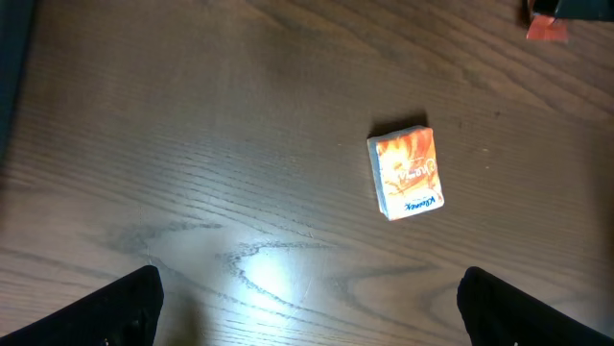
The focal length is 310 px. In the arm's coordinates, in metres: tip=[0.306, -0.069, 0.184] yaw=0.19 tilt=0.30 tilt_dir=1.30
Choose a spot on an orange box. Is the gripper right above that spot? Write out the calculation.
Orange box: at (401, 150)
Going straight down, the gripper lands at: (279, 171)
Gap right in the image ≈ 0.101 m
Gap up in the image ≈ 0.021 m
Image right, in the arm's axes = (cos(yaw), sin(yaw)) = (cos(0.19), sin(0.19)) = (0.982, 0.189)
Image up, in the arm's axes = (-sin(yaw), cos(yaw)) = (-0.189, 0.982)
Move = gap right * image right + gap up * image up = 0.101 * (0.982, 0.189) + 0.021 * (-0.189, 0.982) = (0.095, 0.040) m
New position = tip + move = (0.306, -0.069) + (0.095, 0.040) = (0.401, -0.029) m
Distance to move = sqrt(0.095^2 + 0.040^2) = 0.103 m
Lined up (within 0.02 m)? 0.103 >= 0.02, so no
